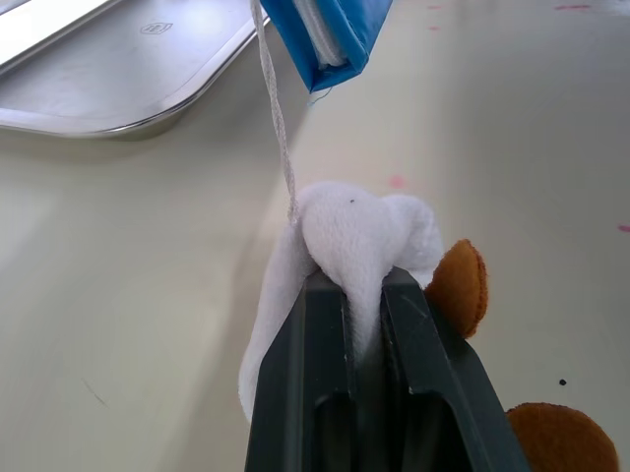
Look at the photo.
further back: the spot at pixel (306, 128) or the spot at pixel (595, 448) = the spot at pixel (306, 128)
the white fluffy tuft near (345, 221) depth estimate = 3 inches
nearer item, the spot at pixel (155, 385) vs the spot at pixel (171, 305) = the spot at pixel (155, 385)
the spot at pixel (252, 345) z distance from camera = 4 inches
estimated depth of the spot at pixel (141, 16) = 13 inches
